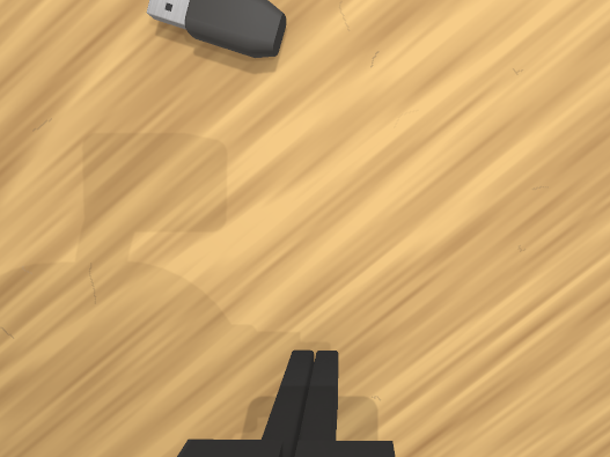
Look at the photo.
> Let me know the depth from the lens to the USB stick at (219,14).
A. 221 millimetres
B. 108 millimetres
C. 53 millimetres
B
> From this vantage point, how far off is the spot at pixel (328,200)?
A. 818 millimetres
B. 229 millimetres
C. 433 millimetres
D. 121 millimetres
D
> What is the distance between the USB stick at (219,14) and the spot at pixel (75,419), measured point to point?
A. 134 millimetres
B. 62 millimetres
A
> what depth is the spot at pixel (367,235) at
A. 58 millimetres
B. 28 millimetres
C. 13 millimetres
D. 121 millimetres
D
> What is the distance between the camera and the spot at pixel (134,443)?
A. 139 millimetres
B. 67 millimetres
A
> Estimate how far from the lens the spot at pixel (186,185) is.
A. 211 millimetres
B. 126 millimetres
B
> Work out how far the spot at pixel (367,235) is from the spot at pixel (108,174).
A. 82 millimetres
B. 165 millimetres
A
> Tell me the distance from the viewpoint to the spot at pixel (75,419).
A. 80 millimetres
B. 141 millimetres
B
